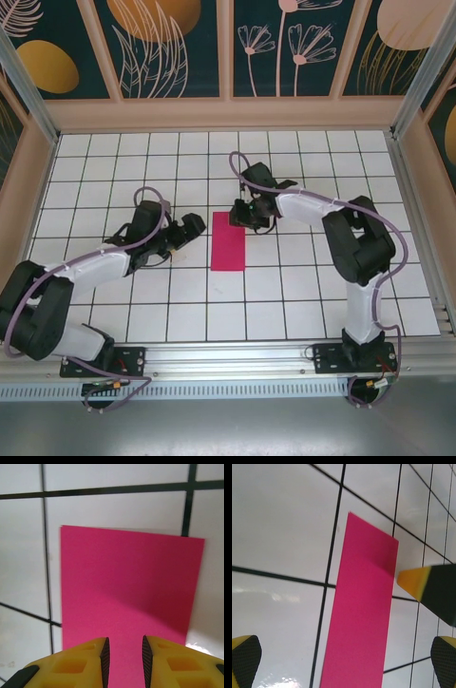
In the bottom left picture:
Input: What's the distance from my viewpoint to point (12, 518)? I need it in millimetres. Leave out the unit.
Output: 156
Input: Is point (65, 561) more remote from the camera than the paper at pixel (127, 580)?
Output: yes
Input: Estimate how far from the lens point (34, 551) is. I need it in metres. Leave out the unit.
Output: 0.150
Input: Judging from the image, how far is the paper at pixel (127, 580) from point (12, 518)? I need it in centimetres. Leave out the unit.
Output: 11.3
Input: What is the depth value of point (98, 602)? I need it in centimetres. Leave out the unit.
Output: 12.8
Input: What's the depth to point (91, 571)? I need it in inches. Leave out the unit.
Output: 4.9
